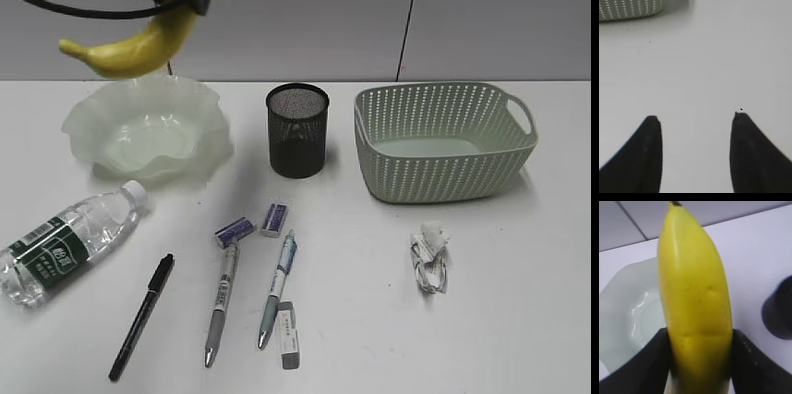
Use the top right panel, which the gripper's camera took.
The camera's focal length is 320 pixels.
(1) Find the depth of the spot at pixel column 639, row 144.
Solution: 0.095m
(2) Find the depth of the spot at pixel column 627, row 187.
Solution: 0.075m
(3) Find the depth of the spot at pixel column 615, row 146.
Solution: 0.362m
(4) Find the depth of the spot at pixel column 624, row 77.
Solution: 0.414m
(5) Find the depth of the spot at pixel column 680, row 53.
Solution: 0.437m
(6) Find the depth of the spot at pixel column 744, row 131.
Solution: 0.103m
